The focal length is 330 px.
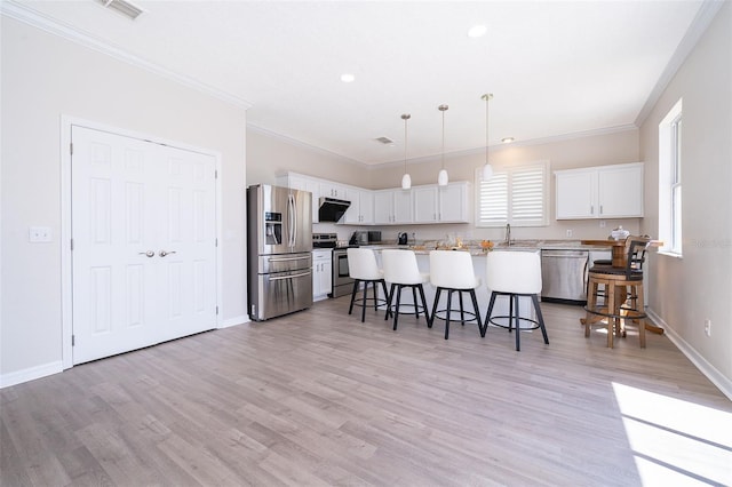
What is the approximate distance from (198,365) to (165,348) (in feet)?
2.30

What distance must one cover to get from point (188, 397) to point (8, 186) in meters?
2.06

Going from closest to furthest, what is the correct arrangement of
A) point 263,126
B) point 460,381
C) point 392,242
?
point 460,381 → point 263,126 → point 392,242

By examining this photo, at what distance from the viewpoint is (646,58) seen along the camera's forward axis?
10.3 ft

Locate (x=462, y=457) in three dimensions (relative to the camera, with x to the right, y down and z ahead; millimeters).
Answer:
(480, 1065, 1615)

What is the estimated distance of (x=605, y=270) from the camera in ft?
10.7

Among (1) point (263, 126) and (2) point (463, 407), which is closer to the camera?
(2) point (463, 407)

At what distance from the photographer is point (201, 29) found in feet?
8.84

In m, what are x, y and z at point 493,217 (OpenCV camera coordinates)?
(2.43, -0.49, 6.19)

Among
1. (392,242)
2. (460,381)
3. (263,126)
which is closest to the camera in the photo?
(460,381)

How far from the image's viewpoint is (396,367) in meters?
2.72

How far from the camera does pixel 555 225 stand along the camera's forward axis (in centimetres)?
564

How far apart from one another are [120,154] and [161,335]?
181cm

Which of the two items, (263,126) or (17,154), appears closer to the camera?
(17,154)

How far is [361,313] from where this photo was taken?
4531 mm

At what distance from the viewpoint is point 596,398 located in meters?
2.18

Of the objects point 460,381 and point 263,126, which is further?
point 263,126

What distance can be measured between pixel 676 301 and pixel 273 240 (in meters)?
4.48

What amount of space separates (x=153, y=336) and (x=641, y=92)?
6.11m

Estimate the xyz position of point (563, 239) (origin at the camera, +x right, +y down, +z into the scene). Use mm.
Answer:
(3378, -69, 5570)

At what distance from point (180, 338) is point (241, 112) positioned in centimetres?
280

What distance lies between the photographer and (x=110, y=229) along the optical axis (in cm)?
296

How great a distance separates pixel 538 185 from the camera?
5770 mm
